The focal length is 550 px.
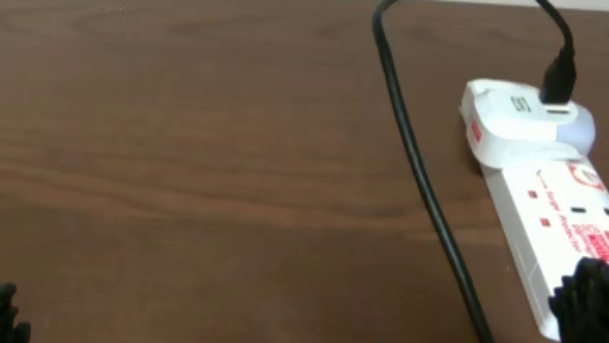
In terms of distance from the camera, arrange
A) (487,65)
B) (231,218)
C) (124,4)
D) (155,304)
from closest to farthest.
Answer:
(155,304), (231,218), (487,65), (124,4)

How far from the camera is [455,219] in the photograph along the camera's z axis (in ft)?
1.124

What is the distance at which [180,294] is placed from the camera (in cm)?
28.9

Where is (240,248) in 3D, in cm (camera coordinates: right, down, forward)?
(-3.7, 4.3, 31.6)

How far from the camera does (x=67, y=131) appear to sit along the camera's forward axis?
385 millimetres

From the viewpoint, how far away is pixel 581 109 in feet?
1.117

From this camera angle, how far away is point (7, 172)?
1.146 feet

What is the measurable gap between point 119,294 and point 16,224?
8.5cm

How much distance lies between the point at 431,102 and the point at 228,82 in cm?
16.4

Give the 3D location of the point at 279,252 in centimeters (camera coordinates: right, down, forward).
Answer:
(-1.5, 4.5, 31.5)

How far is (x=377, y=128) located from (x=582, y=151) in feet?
0.440

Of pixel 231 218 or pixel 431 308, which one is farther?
pixel 231 218

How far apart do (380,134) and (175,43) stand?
21.4 centimetres

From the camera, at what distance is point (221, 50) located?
0.484 meters

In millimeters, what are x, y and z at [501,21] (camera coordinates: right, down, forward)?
(198, -152, 555)

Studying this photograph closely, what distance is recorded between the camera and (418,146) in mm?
393

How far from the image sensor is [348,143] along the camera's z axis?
393mm

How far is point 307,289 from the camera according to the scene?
0.298 metres

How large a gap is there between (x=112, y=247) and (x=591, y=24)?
50.9cm

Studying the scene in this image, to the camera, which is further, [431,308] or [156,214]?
[156,214]

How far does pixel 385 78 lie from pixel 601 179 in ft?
0.545

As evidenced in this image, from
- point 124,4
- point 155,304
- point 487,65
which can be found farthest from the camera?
point 124,4
